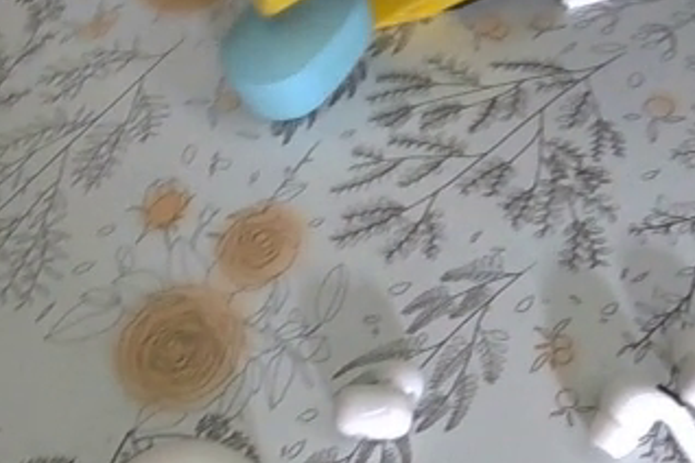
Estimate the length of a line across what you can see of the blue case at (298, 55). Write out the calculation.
True span: about 5.1 cm
Endpoints: (229, 79), (369, 31)
Span in pixels = sqrt((369 - 229)^2 + (79 - 31)^2) = 148 px
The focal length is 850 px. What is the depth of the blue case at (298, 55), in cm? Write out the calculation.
Depth = focal length * true span / span in pixels = 850 * 5.1 / 148 = 29.3 cm
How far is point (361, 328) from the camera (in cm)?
25.3
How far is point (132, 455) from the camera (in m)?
0.24
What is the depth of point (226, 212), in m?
0.29
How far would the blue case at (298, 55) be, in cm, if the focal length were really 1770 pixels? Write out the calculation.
Depth = focal length * true span / span in pixels = 1770 * 5.1 / 148 = 61.0 cm
